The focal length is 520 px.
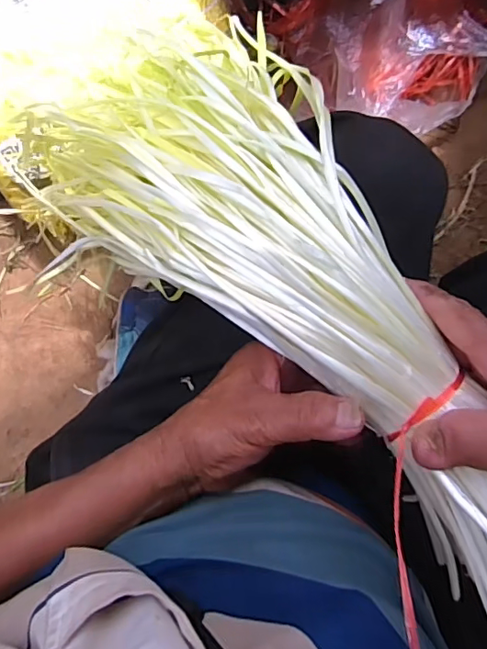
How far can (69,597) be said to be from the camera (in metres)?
0.25

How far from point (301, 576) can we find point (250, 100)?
32.0cm

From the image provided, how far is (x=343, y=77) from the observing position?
666mm

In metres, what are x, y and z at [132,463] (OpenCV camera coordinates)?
(-0.072, 0.086, 0.342)

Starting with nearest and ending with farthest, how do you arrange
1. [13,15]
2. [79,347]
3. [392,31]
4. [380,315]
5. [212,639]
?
[212,639], [380,315], [13,15], [392,31], [79,347]

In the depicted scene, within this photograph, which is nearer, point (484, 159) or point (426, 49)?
point (426, 49)

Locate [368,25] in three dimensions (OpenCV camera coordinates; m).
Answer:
(0.167, -0.404, 0.664)

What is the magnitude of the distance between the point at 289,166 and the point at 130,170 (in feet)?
0.36

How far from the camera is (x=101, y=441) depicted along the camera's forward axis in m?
0.41

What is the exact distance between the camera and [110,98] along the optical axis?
37.4 centimetres

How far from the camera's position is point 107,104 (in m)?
0.38

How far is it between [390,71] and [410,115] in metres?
0.07

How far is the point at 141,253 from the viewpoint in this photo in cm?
35.1

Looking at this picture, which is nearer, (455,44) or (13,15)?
(13,15)

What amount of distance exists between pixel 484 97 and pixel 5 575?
0.89 metres

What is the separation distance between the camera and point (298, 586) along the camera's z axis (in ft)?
1.14

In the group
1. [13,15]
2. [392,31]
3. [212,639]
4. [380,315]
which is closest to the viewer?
[212,639]

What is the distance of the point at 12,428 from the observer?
2.740 ft

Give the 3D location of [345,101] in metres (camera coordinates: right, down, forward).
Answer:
(0.138, -0.305, 0.681)

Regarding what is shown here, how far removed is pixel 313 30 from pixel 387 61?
0.372 ft

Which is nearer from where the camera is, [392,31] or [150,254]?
[150,254]

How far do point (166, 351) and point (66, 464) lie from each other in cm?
12.2

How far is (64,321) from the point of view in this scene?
2.661 feet
